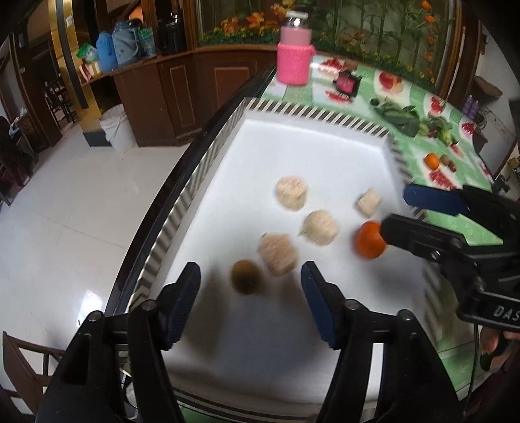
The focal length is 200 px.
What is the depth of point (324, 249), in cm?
16.3
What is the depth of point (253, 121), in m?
0.277
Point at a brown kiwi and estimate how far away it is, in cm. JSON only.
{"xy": [245, 277], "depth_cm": 13.0}
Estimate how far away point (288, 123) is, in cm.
26.8
